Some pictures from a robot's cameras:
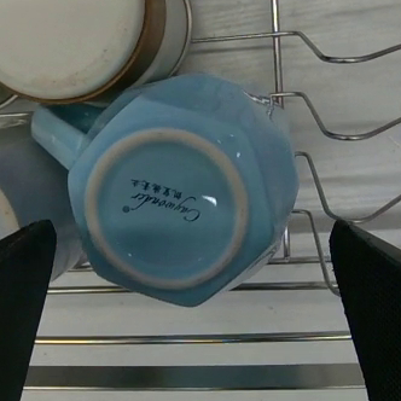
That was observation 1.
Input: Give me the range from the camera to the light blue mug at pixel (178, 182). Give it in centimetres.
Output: 13.0
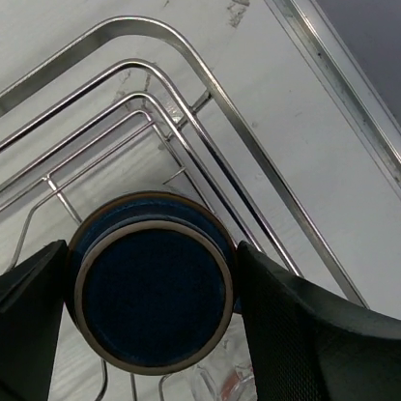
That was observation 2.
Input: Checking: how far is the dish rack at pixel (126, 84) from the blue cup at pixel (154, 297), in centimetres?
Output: 14.3
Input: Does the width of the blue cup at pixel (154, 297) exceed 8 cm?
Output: no
